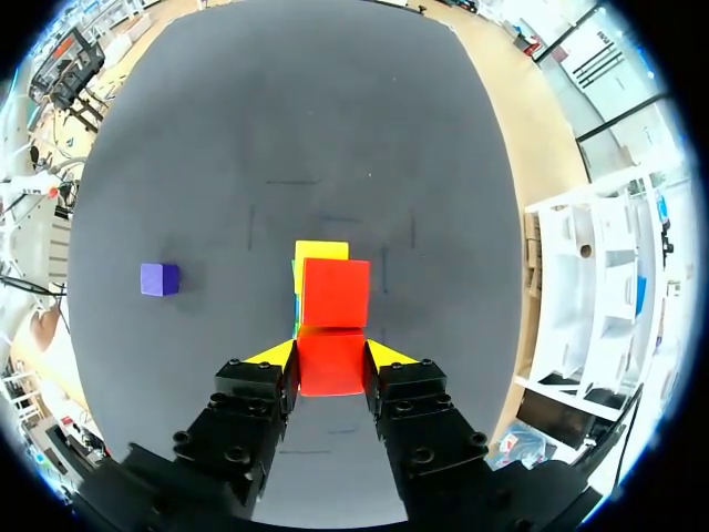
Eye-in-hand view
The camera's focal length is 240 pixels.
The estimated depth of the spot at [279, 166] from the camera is 221mm.
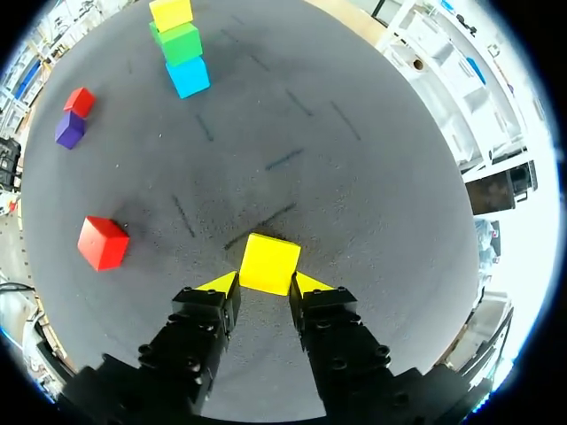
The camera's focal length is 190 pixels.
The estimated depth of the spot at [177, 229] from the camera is 123mm.
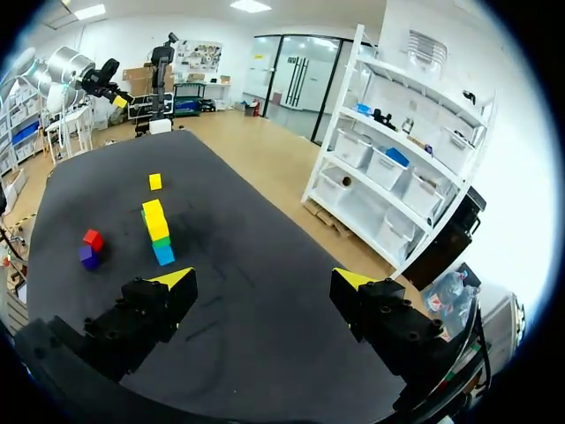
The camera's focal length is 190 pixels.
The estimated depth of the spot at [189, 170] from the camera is 519mm.
